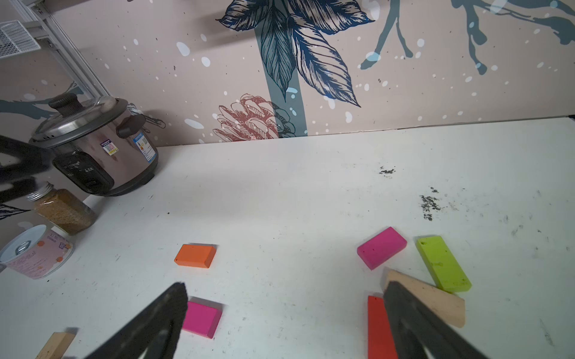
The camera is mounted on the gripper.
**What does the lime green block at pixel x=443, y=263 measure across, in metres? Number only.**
0.035

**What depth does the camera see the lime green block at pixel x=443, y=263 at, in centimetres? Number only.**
24.2

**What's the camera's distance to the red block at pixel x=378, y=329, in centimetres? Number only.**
21.3

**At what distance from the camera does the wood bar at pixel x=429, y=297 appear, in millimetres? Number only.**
221

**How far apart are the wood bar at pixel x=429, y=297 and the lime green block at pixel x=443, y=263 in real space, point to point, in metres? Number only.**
0.047

